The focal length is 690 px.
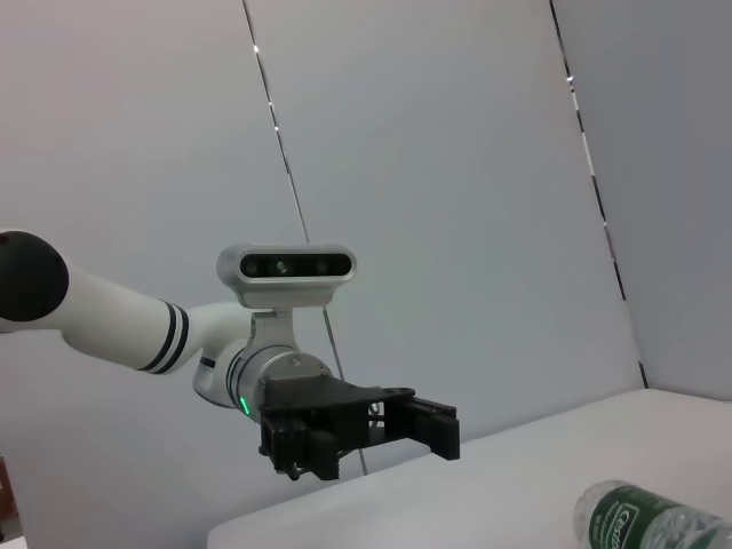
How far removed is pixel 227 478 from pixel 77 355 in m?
0.23

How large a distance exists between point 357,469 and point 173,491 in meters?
0.23

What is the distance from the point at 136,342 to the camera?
489mm

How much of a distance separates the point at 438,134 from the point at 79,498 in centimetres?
62.7

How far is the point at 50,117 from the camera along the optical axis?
820 mm

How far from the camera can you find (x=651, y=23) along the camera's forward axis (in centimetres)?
76.4

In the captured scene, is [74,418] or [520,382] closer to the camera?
[74,418]

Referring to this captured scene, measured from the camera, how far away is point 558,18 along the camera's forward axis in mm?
934

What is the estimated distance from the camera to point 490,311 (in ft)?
3.03

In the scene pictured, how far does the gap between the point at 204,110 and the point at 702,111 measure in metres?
0.56

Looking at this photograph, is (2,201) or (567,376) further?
(567,376)

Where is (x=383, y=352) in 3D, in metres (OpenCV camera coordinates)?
(0.013, 0.100, 0.898)

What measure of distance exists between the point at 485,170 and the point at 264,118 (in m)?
0.30

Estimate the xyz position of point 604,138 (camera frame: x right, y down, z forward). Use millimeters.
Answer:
(299, -178, 904)

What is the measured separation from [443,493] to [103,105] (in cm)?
59.3

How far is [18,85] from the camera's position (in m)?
0.81

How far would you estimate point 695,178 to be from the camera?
29.89 inches

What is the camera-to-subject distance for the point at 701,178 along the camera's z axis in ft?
2.46

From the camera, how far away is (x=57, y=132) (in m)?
0.82

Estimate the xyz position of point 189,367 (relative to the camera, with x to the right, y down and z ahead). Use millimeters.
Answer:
(-223, 111, 843)
